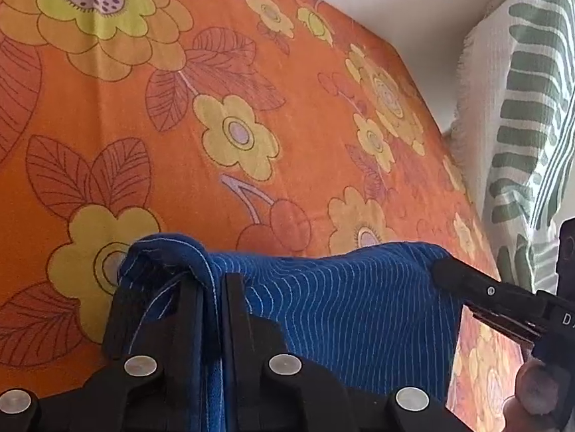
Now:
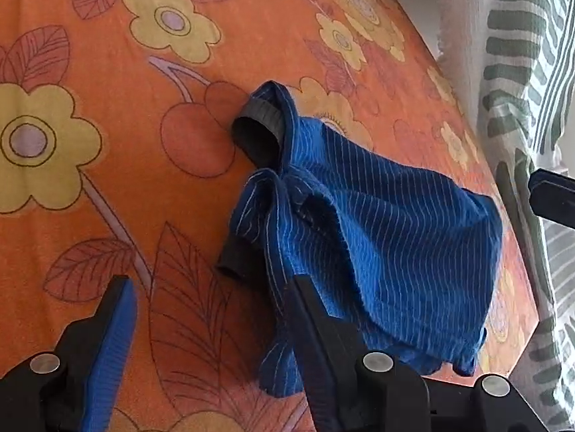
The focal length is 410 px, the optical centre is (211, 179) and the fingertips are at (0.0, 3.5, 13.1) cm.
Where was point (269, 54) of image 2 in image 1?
[319, 165]
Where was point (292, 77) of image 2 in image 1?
[338, 188]
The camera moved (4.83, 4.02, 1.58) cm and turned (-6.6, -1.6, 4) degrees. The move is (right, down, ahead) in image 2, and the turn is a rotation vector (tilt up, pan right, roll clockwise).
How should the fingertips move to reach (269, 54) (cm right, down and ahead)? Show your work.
In image 1: (319, 165)
Lens distortion: small
Without the rotation = (319, 165) rotated by (6.6, 1.6, -4) degrees = (330, 109)
Shift in x = 330 - 269 = 61 px
Pixels from centre = 330 - 211 = 119 px
Depth = (focal length * move right - pixels from centre * move ahead) / shift = (410 * 4.83 - 119 * 1.58) / 61 = (1980.3 - 188.02) / 61 = 1792.28 / 61 = 29.4 cm
Right of the camera ~ 4.3 cm
Down from the camera ~ -9.3 cm
Offset = (right, down, depth) - fingertips = (4.3, -9.3, 29.4) - (0.0, 3.5, 13.1) = (4.3, -12.8, 16.3) cm
Would closing now pinch that exact spot? no
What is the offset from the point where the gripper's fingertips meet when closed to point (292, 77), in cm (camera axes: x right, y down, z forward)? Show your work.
In image 1: (338, 188)
Lens distortion: small
Without the rotation = (338, 188) rotated by (6.6, 1.6, -4) degrees = (350, 131)
Shift in x = 350 - 292 = 58 px
Pixels from centre = 350 - 211 = 139 px
Depth = (focal length * move right - pixels from centre * move ahead) / shift = (410 * 4.83 - 139 * 1.58) / 58 = (1980.3 - 219.62) / 58 = 1760.68 / 58 = 30.4 cm
Right of the camera ~ 6.2 cm
Down from the camera ~ -7.8 cm
Offset = (right, down, depth) - fingertips = (6.2, -7.8, 30.4) - (0.0, 3.5, 13.1) = (6.2, -11.3, 17.3) cm
Would closing now pinch that exact spot? no
